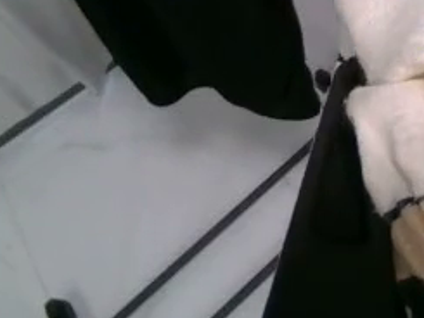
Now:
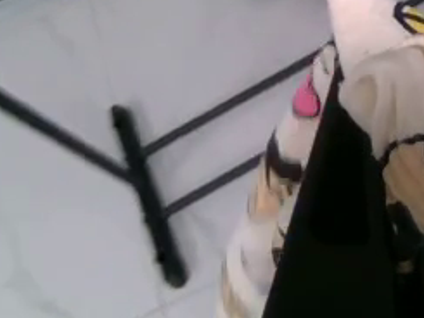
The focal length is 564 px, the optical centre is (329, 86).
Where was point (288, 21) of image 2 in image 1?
[215, 170]
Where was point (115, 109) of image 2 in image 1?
[50, 305]
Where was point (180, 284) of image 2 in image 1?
out of view
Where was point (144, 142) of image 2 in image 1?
out of view
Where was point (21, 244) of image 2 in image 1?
out of view
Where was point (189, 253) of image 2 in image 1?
out of view
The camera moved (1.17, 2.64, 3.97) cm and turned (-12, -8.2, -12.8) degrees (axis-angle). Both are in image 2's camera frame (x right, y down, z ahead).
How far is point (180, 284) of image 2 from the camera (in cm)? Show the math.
Match in image 1: out of view, so can't triangulate
Depth by eye ≈ 98.4 cm
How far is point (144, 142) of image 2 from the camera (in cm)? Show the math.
Match in image 1: out of view, so can't triangulate
Depth by eye ≈ 114.3 cm
